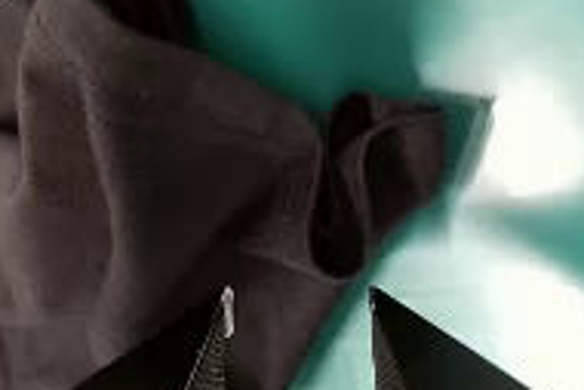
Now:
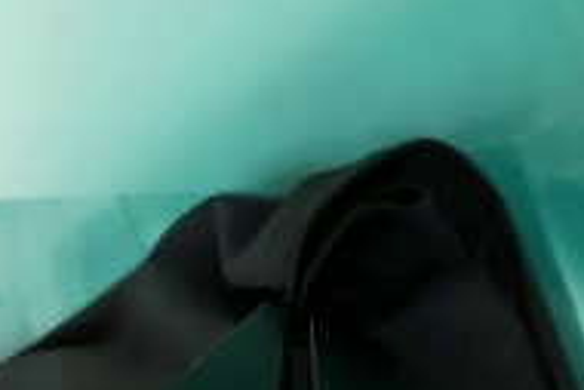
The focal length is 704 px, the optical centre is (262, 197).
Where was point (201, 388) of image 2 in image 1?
on the gripper
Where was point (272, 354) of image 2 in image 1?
on the gripper
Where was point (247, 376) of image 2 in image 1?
on the gripper
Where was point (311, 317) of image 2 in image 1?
on the gripper
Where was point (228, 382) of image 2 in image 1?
on the gripper
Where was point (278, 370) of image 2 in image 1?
on the gripper
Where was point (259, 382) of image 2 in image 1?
on the gripper
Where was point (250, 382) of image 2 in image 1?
on the gripper
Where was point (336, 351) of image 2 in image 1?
on the gripper
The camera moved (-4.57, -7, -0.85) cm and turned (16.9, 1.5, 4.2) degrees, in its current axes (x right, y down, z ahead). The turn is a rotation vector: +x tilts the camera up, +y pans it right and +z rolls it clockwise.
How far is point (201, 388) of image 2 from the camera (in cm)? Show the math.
Match in image 1: it moves with the camera, so can't triangulate
Depth ≈ 11.5 cm
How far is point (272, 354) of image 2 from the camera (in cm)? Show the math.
Match in image 1: it moves with the camera, so can't triangulate
Depth ≈ 12.8 cm
